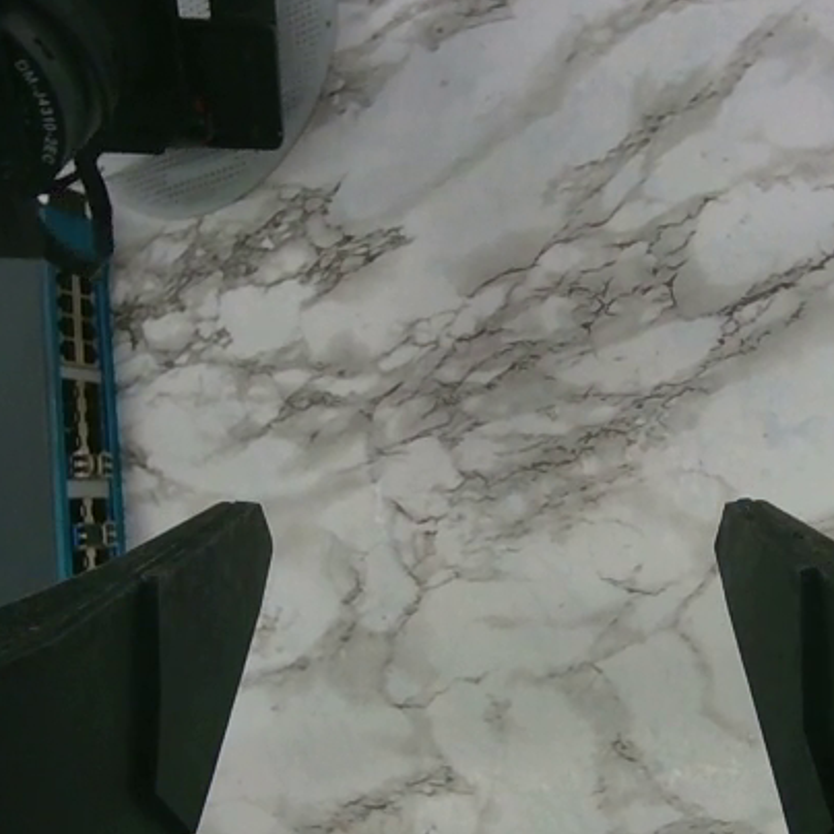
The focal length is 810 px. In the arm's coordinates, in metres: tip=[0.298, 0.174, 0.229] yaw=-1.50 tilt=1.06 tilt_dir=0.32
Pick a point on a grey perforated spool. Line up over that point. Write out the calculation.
Grey perforated spool: pixel (180, 184)
Spot straight below the gripper: (715, 524)
Offset right in the picture: about -0.302 m
Offset up in the picture: about 0.203 m
Picture right, in the arm's axes = (cos(yaw), sin(yaw)) = (cos(-1.50), sin(-1.50)) = (0.071, -0.997)
Picture up, in the arm's axes = (-sin(yaw), cos(yaw)) = (0.997, 0.071)
Move = offset right * picture right + offset up * picture up = -0.302 * (0.071, -0.997) + 0.203 * (0.997, 0.071) = (0.181, 0.316) m
Goal = tip + move = (0.298, 0.174) + (0.181, 0.316) = (0.479, 0.490) m
Distance to move = sqrt(0.181^2 + 0.316^2) = 0.364 m
Lined up before the move (within 0.02 m)? 0.364 >= 0.02, so no
